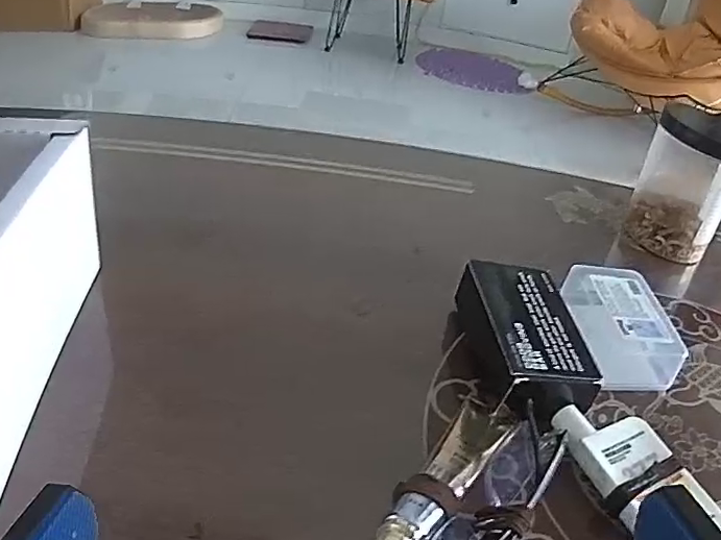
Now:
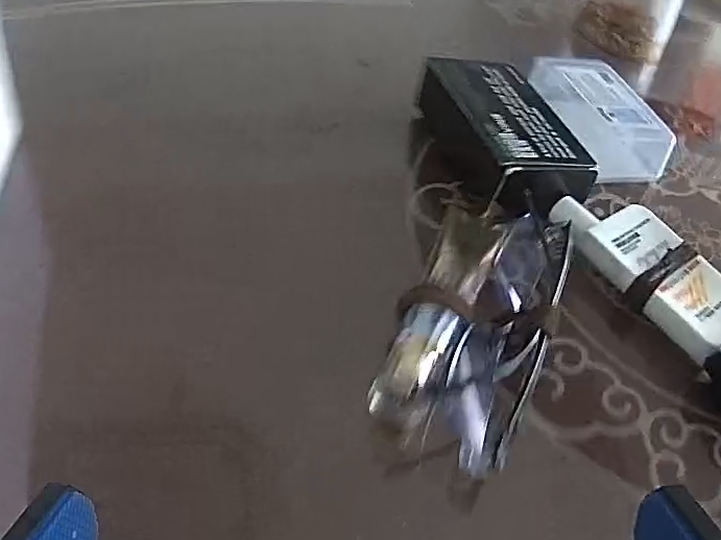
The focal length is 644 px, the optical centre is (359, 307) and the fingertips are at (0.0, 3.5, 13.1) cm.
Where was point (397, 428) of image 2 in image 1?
out of view
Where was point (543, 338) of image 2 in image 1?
[513, 535]
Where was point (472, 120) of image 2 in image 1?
[495, 327]
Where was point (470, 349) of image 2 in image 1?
[447, 537]
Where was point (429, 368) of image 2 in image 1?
out of view
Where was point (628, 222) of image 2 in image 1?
[623, 433]
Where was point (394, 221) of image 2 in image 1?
[417, 406]
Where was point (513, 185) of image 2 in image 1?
[520, 393]
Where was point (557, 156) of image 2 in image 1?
[565, 369]
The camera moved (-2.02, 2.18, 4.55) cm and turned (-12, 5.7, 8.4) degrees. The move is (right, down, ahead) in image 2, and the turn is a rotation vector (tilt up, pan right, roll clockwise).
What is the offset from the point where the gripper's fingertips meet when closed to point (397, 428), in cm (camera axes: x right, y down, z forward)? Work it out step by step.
Match in image 1: out of view, so can't triangulate
Depth by eye ≈ 23.7 cm
Right of the camera = (x − centre x) × depth / focal length = (397 − 359) × 23.7 / 644 = 1.4 cm
Down from the camera = (y − centre y) × depth / focal length = (428 − 307) × 23.7 / 644 = 4.5 cm
From the fingertips = (right, down, depth) − fingertips = (1.4, 4.5, 23.7) − (0.0, 3.5, 13.1) = (1.4, 1.0, 10.6) cm
Would closing now pinch that exact spot? no
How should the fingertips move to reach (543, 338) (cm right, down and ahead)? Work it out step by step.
Match in image 1: (513, 535)
Lens distortion: too large to triangulate
Depth by eye ≈ 24.0 cm
Right of the camera = (x − centre x) × depth / focal length = (543 − 359) × 24.0 / 644 = 6.9 cm
Down from the camera = (y − centre y) × depth / focal length = (338 − 307) × 24.0 / 644 = 1.2 cm
From the fingertips = (right, down, depth) − fingertips = (6.9, 1.2, 24.0) − (0.0, 3.5, 13.1) = (6.9, -2.3, 10.9) cm
Would closing now pinch that exact spot? no
